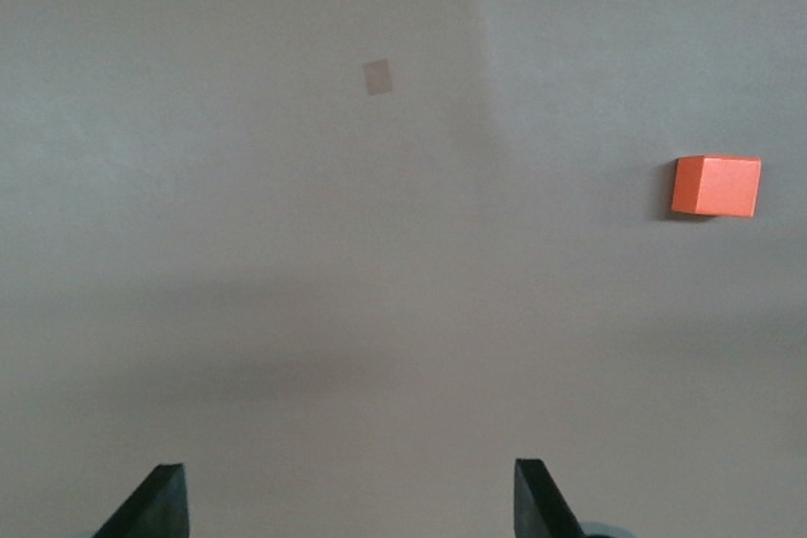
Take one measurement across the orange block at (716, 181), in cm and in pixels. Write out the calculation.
Physical size ≈ 4.9 cm
Opposite edges: (715, 214), (717, 155)
Size in the image = √((717 − 715)² + (214 − 155)²) = 59 px
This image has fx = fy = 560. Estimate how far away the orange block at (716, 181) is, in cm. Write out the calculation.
Depth = focal length × physical size ÷ size in the image = 560 × 4.9 ÷ 59 = 46.5 cm
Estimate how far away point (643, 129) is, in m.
0.50
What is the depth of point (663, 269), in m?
0.52
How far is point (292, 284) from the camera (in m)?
0.54
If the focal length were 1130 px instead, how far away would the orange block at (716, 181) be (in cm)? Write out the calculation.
Depth = focal length × physical size ÷ size in the image = 1130 × 4.9 ÷ 59 = 93.8 cm
